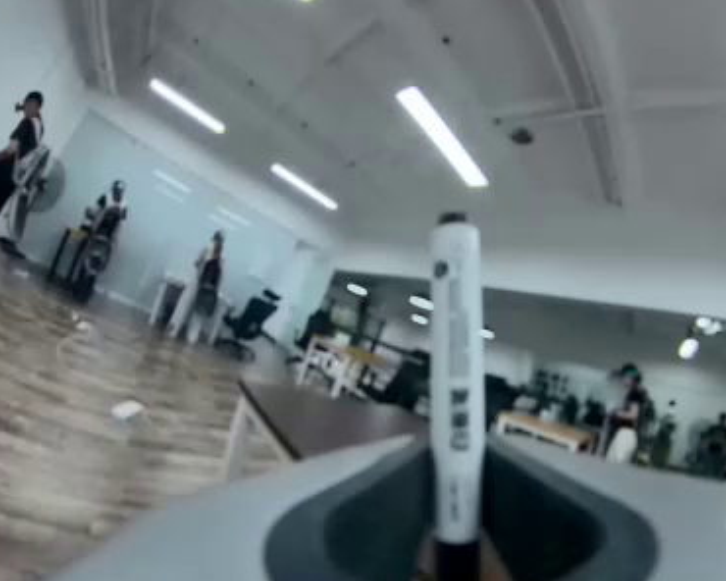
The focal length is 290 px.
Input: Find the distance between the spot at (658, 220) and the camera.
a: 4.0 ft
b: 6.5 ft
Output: b
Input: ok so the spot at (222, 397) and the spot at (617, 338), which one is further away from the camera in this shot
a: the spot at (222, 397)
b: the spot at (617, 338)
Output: b
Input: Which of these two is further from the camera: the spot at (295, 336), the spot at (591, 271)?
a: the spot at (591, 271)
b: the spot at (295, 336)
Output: b
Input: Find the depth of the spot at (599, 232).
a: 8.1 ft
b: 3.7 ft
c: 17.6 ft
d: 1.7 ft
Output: a
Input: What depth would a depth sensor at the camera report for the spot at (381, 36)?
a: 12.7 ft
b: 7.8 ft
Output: b
